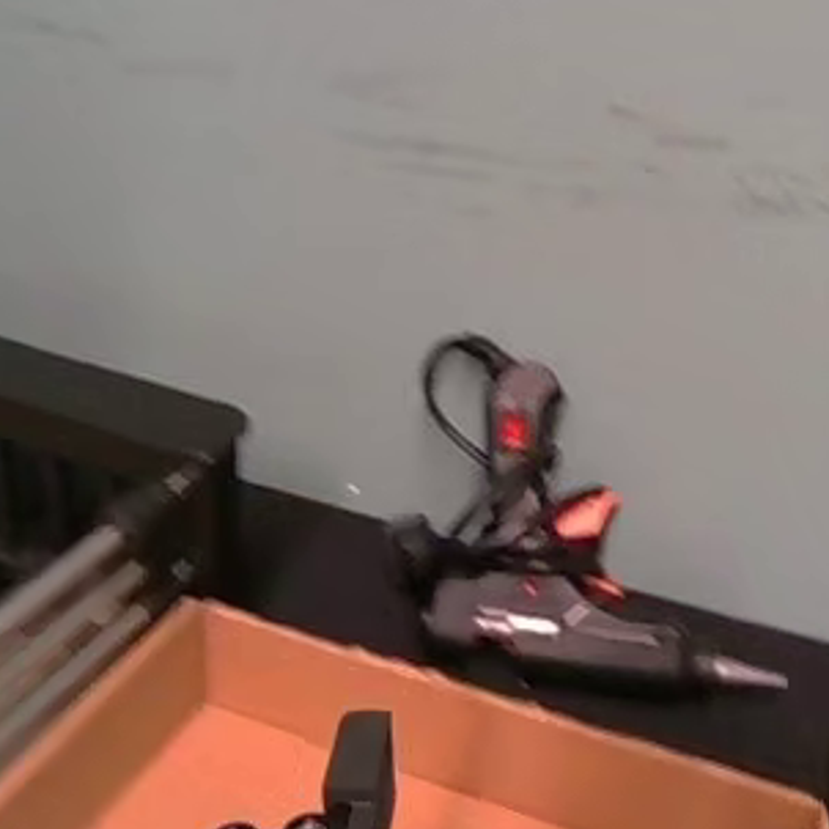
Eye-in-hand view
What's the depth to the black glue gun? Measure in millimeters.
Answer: About 367 mm
